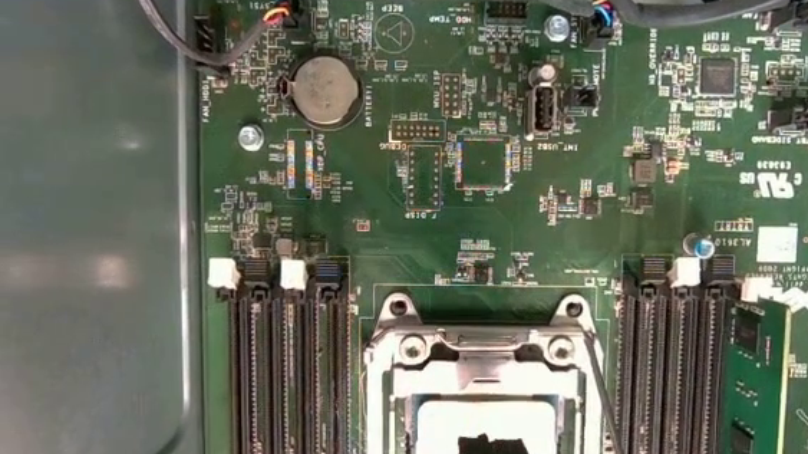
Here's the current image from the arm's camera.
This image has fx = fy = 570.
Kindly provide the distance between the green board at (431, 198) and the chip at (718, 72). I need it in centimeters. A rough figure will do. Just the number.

10

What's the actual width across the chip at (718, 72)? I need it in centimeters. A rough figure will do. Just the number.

1

